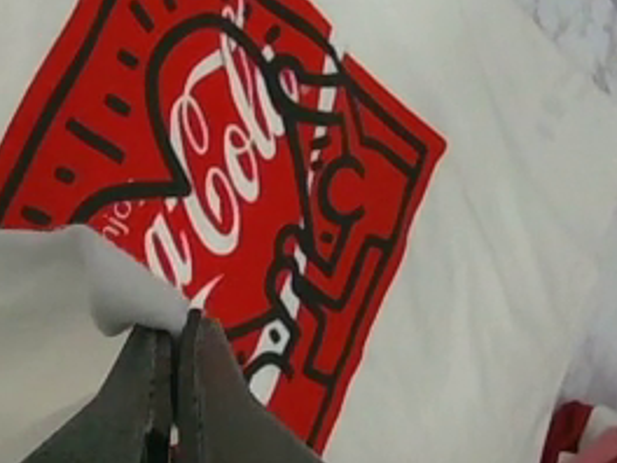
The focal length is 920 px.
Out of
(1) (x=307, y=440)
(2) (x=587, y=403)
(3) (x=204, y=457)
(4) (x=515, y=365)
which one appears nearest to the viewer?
(3) (x=204, y=457)

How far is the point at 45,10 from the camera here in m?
0.373

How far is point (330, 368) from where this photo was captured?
519mm

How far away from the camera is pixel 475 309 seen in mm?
618

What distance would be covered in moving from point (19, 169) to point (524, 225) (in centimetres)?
38.9

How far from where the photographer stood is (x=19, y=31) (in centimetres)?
36.6

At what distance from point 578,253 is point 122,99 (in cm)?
42.2

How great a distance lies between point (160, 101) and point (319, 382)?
0.612ft

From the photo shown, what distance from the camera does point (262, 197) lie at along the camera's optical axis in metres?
0.472

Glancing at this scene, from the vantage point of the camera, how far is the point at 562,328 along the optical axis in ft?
2.298

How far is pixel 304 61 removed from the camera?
0.485 meters

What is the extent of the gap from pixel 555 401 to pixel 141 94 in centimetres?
43.0

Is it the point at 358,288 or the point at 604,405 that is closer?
the point at 358,288

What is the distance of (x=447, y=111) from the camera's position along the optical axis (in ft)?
1.900

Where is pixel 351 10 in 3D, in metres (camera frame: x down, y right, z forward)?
(-0.121, 0.023, 0.507)

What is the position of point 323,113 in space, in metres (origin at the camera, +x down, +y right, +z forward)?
(-0.063, 0.007, 0.496)

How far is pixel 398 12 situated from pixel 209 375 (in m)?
0.449

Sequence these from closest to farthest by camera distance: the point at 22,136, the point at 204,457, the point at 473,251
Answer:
the point at 204,457, the point at 22,136, the point at 473,251

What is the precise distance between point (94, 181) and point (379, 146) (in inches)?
7.69

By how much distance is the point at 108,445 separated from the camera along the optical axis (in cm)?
9.1

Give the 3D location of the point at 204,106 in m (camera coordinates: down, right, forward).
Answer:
(-0.060, -0.051, 0.439)

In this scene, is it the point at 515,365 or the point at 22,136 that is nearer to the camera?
the point at 22,136

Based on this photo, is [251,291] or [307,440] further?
[307,440]
